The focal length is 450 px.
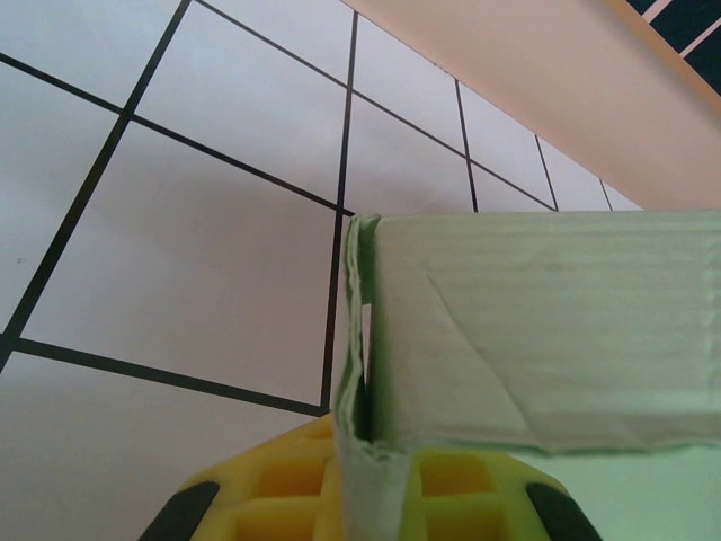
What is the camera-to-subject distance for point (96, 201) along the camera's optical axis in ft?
0.506

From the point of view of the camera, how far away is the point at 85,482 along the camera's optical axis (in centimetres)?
11.7

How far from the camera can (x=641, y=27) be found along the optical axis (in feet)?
1.208

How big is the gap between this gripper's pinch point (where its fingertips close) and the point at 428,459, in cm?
2.4

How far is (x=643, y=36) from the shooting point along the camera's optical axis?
0.374 metres

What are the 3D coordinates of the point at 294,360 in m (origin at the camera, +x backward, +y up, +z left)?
(-0.168, -0.033, 0.024)

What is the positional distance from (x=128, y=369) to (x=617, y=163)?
512mm

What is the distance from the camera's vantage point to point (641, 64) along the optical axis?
15.50 inches

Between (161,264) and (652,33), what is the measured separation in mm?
431

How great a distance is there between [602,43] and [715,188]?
25.8 cm

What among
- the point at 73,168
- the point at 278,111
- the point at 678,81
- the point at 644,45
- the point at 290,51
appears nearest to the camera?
the point at 73,168

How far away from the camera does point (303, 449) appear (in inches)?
2.92

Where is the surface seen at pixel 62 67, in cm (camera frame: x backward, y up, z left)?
(-17.2, 8.0, 11.5)

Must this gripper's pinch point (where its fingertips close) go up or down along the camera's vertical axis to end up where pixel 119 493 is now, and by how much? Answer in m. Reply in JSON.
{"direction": "down", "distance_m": 0.026}

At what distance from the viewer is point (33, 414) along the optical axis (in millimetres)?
117

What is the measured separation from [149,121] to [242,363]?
108 millimetres

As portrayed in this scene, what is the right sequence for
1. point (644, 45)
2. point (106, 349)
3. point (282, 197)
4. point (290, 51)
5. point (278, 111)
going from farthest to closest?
point (644, 45)
point (290, 51)
point (278, 111)
point (282, 197)
point (106, 349)

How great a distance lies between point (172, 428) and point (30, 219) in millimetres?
80

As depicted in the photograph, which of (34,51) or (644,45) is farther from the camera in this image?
(644,45)

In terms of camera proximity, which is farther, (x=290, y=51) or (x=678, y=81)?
(x=678, y=81)

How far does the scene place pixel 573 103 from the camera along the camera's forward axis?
0.424m

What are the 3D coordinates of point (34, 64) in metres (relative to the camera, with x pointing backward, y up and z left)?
(-0.165, 0.078, 0.122)

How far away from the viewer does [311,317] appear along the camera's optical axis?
0.182m

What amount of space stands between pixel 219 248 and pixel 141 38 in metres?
0.111

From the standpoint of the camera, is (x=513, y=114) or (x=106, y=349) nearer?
(x=106, y=349)

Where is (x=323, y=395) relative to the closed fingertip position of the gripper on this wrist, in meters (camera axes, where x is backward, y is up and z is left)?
(-0.074, -0.012, 0.014)

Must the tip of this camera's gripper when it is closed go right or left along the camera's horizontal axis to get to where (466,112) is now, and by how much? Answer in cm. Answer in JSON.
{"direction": "right", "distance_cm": 8.6}
